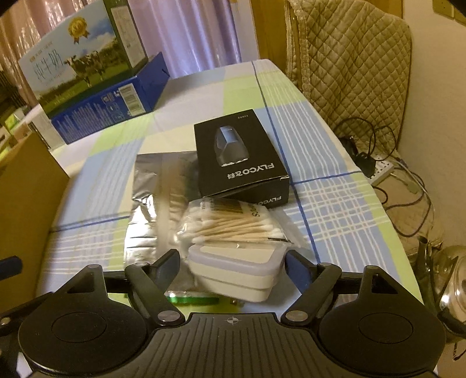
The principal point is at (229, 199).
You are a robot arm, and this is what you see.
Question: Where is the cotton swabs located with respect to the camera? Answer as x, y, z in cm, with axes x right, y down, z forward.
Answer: 0.1, 1.6, 15.1

